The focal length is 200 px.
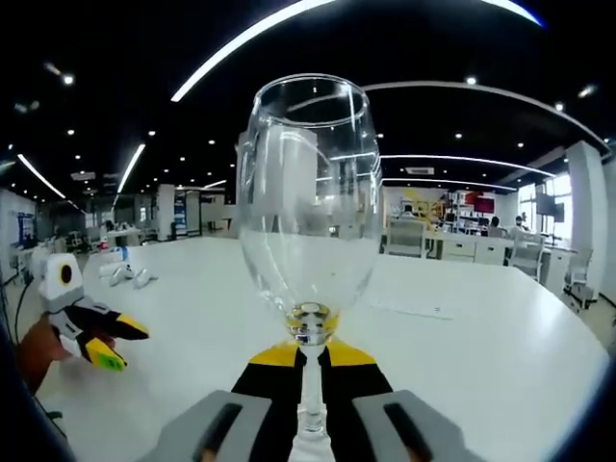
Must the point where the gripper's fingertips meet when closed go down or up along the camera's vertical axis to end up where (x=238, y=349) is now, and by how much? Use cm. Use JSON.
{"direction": "down", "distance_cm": 10.2}

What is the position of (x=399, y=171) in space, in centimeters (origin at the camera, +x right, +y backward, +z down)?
(230.1, -464.9, -188.4)

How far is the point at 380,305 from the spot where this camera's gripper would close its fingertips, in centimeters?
33.9

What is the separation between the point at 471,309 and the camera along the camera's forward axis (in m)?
0.34

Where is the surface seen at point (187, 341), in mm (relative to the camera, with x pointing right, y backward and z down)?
(-200, -261, 156)

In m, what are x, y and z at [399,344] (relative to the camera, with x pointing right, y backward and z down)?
(0.141, -0.273, 0.156)

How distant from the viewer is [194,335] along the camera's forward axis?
28.2cm

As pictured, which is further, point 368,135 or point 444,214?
point 444,214

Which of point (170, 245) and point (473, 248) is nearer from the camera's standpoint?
point (170, 245)

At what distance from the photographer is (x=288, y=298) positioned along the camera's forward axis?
8.6cm

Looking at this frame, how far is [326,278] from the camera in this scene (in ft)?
0.28

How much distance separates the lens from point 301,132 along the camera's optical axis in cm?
8.0

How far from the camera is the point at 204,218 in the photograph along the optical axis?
484.1 cm

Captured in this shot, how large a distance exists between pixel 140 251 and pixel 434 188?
5.54 m

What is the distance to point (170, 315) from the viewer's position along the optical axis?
33.3 centimetres

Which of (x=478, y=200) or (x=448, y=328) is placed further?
(x=478, y=200)

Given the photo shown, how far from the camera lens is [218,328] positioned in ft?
1.04

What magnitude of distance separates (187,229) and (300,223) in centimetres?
591.0

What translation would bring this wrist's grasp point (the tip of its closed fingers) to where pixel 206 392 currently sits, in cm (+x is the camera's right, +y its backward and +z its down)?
(-13.2, -4.1, 11.5)

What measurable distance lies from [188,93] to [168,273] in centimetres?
266.9

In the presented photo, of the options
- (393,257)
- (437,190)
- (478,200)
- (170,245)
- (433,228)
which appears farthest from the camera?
(437,190)

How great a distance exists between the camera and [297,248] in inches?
3.28

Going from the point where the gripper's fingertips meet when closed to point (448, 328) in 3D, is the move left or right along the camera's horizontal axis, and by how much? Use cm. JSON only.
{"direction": "right", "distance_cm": 24.2}

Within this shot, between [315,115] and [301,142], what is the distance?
15 millimetres

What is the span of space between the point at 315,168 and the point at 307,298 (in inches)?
2.19

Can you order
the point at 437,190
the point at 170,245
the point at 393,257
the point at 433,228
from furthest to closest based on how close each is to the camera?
the point at 437,190 > the point at 433,228 > the point at 170,245 > the point at 393,257

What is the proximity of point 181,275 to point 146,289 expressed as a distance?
158 mm
